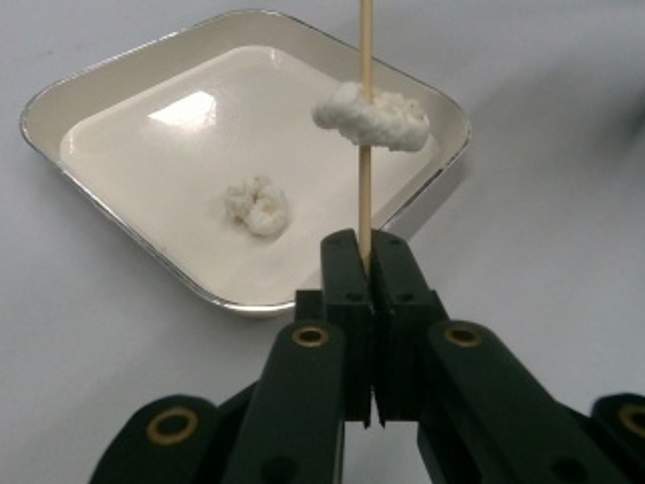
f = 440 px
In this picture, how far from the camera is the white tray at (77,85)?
0.189m.
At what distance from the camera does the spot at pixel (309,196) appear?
0.183m.
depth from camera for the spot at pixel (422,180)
0.196m.
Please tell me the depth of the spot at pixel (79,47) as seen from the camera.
0.235m.
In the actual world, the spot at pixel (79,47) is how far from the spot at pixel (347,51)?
0.146m.
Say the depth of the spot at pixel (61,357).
0.133m.
